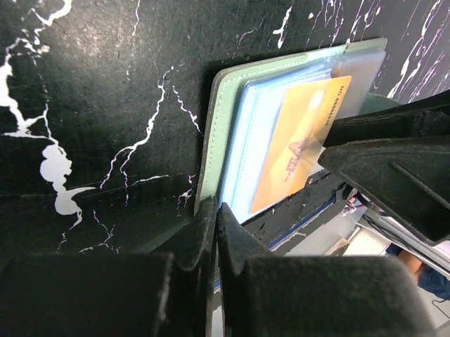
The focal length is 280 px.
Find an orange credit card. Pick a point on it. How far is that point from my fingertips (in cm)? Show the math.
Where the fingertips would meet: pixel (216, 205), depth ~ 14.9 cm
Orange credit card: pixel (311, 104), depth ~ 14.6 cm
Forward = object depth - fingertip depth = 14.6 - 14.9 = -0.3 cm
Right of the fingertips ~ 5.0 cm
Down from the fingertips ~ -5.4 cm
Straight-line distance = sqrt(forward**2 + right**2 + down**2) = sqrt((-0.3)**2 + 5.0**2 + (-5.4)**2) = 7.4 cm
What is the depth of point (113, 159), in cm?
9.4
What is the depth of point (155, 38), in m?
0.081
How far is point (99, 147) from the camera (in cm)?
8.8
